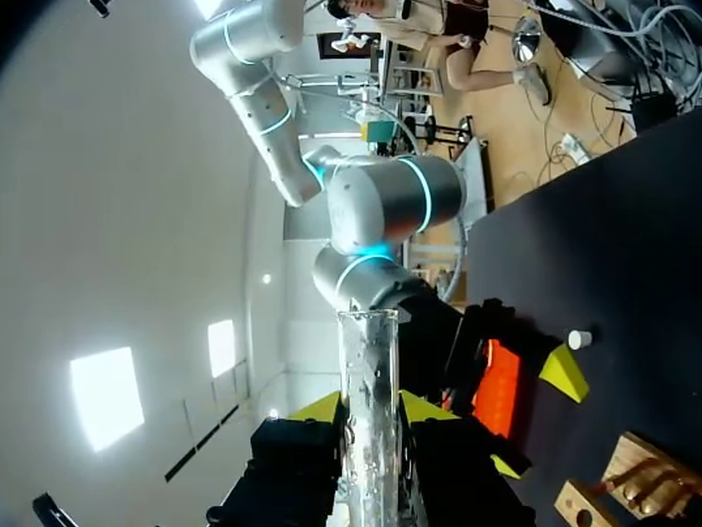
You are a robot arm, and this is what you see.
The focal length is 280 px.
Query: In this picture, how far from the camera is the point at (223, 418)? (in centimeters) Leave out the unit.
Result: 268.2
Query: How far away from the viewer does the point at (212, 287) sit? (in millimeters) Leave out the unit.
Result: 2849
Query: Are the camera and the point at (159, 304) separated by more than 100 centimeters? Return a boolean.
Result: true
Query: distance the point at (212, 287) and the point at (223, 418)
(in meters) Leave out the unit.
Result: 1.560
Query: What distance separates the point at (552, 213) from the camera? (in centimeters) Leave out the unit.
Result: 31.5
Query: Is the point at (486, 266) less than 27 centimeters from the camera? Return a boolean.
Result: false
